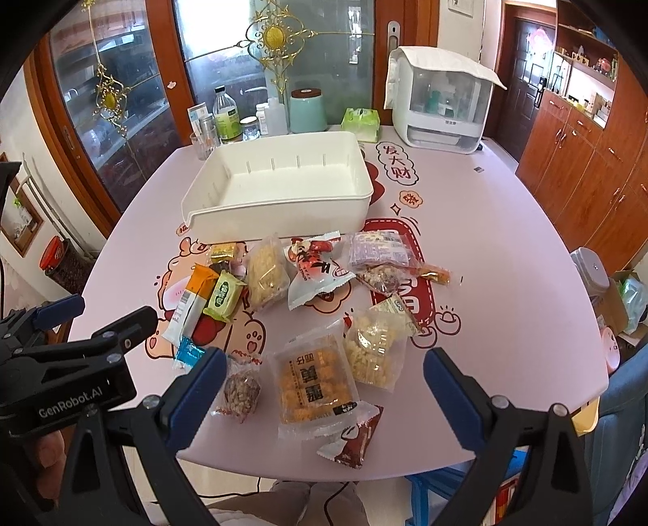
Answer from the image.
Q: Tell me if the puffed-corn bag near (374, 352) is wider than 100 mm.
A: No
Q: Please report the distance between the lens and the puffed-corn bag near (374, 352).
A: Close to 257 mm.
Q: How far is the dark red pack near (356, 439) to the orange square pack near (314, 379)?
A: roughly 84 mm
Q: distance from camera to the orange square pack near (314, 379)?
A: Close to 243 mm.
